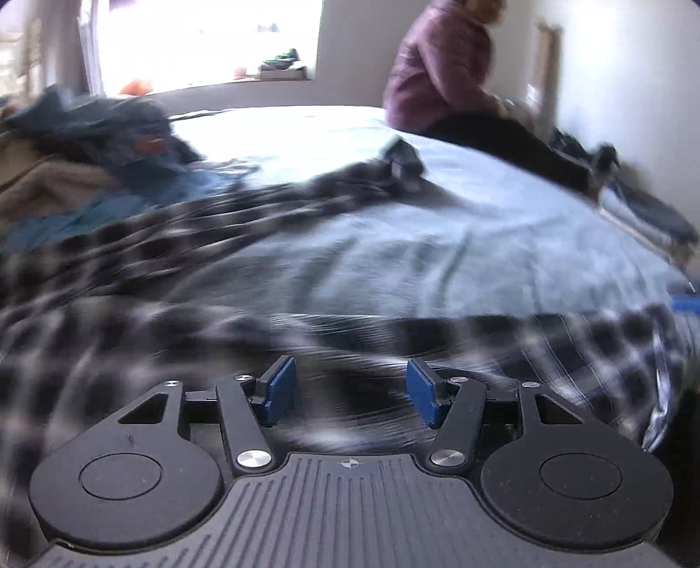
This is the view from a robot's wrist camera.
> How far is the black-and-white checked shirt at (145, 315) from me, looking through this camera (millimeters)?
Close to 229 millimeters.
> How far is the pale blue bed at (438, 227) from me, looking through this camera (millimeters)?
Close to 396 millimeters.
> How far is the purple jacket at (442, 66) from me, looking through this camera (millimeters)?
Close to 821 millimeters.
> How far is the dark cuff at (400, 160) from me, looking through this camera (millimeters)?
Close to 496 millimeters.
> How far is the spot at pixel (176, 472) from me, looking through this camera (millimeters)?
Close to 51 millimeters.
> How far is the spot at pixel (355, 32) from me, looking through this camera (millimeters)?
Close to 1747 millimeters.
